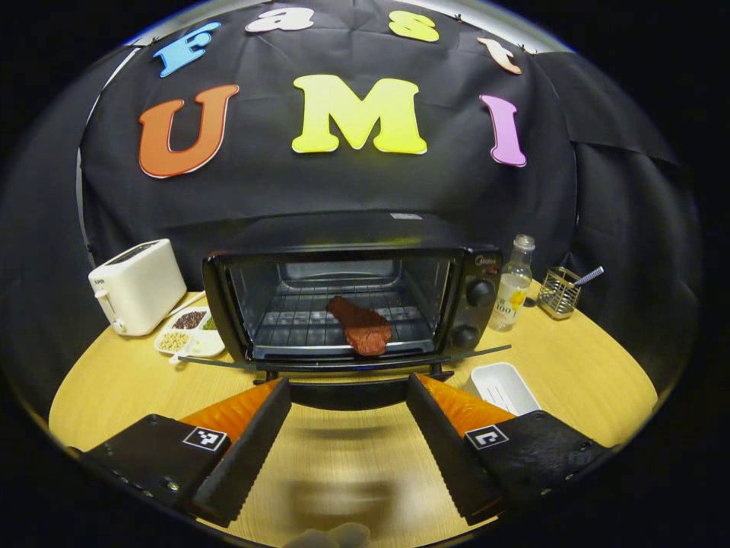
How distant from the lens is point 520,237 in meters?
0.324

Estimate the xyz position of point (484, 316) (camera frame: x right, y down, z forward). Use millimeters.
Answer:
(144, 56, 261)

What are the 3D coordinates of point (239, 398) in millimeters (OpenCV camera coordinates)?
(-67, 77, 103)

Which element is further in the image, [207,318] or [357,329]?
[207,318]

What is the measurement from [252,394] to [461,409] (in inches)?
4.43

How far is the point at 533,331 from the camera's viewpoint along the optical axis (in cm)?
36.2

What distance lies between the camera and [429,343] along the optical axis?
29.3 centimetres

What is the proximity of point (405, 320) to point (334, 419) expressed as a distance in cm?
17.7

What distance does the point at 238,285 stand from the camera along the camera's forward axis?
245 millimetres

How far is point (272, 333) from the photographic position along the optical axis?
30.1 centimetres

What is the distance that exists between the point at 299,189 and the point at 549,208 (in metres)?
0.807

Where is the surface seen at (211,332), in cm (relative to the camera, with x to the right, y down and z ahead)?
(-24.8, 10.8, 32.7)

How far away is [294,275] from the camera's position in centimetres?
44.4

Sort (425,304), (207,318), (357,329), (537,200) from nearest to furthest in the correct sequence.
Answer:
1. (357,329)
2. (425,304)
3. (207,318)
4. (537,200)

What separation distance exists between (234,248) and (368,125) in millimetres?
500

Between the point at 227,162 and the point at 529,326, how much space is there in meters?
0.752

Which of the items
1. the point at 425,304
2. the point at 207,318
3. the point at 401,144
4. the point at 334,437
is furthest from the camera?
the point at 401,144

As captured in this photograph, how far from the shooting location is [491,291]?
0.786 feet

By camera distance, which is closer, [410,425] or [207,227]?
[410,425]

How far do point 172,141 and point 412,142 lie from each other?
610 millimetres

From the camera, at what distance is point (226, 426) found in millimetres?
74

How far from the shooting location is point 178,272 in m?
0.429

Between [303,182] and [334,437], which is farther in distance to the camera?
[303,182]
